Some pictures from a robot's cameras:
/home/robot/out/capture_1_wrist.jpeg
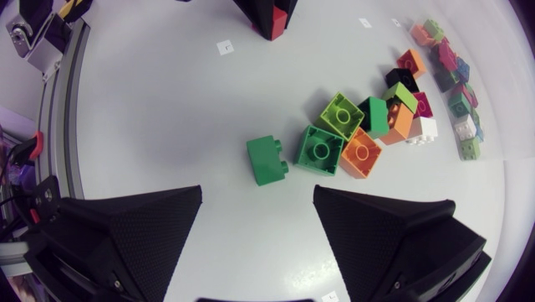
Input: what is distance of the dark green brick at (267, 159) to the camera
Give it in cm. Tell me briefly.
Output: 12.9 cm, roughly.
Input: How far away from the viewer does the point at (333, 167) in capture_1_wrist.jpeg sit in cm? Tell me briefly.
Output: Roughly 13.9 cm.
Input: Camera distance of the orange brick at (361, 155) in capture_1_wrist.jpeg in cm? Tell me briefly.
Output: Depth: 14.6 cm.
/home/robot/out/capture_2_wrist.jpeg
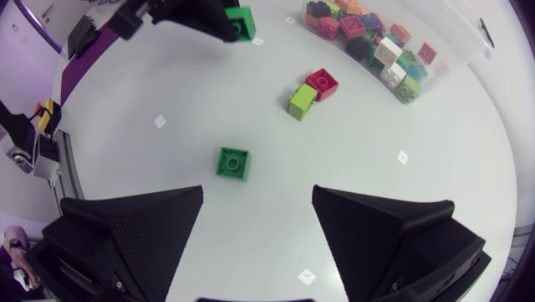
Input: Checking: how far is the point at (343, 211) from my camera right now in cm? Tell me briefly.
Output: About 7.2 cm.
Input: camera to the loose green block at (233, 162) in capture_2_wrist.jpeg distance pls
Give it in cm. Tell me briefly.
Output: Maybe 21.0 cm.
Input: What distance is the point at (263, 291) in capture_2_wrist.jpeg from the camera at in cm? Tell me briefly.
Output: Roughly 17.1 cm from the viewpoint.
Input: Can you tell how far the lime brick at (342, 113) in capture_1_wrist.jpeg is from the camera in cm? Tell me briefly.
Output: I'd say 15.2 cm.
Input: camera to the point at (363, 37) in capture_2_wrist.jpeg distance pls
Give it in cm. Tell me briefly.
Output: 20.8 cm from the camera.
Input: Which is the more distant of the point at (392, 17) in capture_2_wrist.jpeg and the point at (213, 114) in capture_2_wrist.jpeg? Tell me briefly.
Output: It's the point at (213, 114) in capture_2_wrist.jpeg.
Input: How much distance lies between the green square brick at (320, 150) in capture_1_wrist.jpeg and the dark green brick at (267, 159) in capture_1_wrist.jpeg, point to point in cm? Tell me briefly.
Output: Around 4.8 cm, point to point.
